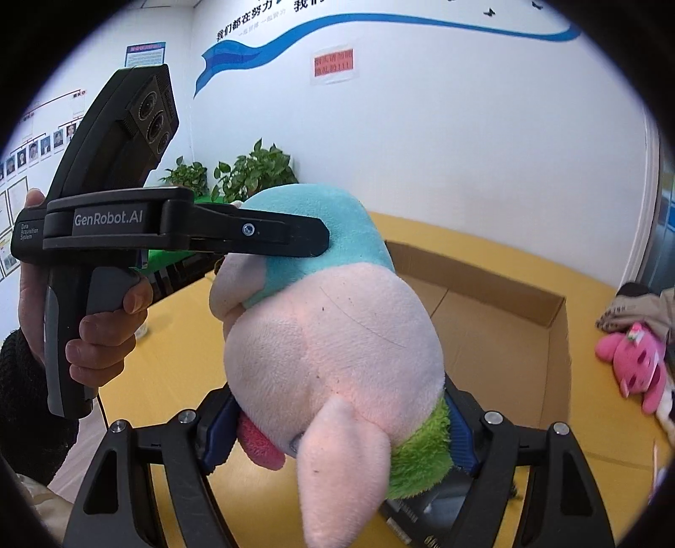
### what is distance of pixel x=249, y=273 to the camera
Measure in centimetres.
roughly 9.8 cm

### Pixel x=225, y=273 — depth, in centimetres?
roughly 10.1 cm

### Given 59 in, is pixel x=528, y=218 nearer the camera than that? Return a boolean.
true

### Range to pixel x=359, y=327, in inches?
roughly 3.3 in

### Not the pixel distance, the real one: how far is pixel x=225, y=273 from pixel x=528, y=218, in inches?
roughly 39.7 in

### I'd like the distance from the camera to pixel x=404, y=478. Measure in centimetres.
roughly 8.4 cm

